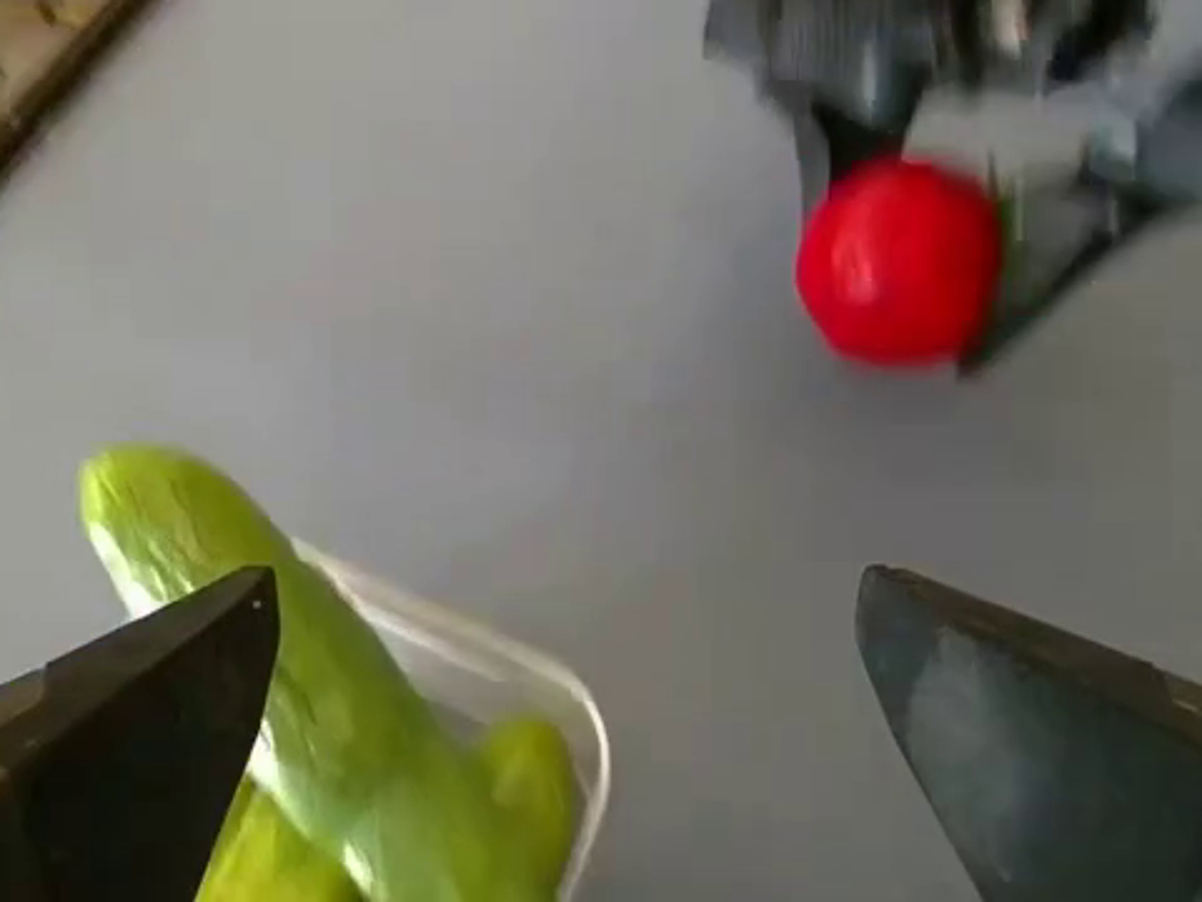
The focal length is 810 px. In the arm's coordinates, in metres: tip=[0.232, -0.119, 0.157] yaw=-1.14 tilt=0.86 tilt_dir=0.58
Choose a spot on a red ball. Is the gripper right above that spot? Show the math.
Red ball: pixel (897, 259)
Where the gripper would land: (627, 772)
Offset right in the image: about 0.091 m
Offset up in the image: about 0.128 m
Image right, in the arm's axes = (cos(yaw), sin(yaw)) = (cos(-1.14), sin(-1.14)) = (0.418, -0.909)
Image up, in the arm's axes = (-sin(yaw), cos(yaw)) = (0.909, 0.418)
Move = offset right * image right + offset up * image up = 0.091 * (0.418, -0.909) + 0.128 * (0.909, 0.418) = (0.154, -0.029) m
New position = tip + move = (0.232, -0.119) + (0.154, -0.029) = (0.386, -0.148) m
Length of the move = sqrt(0.154^2 + (-0.029)^2) = 0.157 m
Lined up (within 0.02 m)? 0.157 >= 0.02, so no
